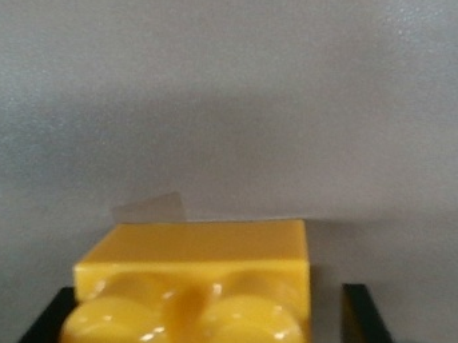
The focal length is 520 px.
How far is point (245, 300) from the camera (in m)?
0.124
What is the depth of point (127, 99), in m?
0.169
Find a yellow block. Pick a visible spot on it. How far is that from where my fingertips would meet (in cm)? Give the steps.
Where the fingertips would meet: pixel (216, 302), depth ≈ 16.4 cm
Yellow block: pixel (204, 298), depth ≈ 13.6 cm
Ahead = object depth - fingertip depth = 13.6 - 16.4 = -2.8 cm
Right of the fingertips ≈ -0.1 cm
Down from the fingertips ≈ -1.2 cm
Straight-line distance = √(ahead² + right² + down²) = √((-2.8)² + (-0.1)² + (-1.2)²) = 3.0 cm
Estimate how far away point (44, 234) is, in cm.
17.3
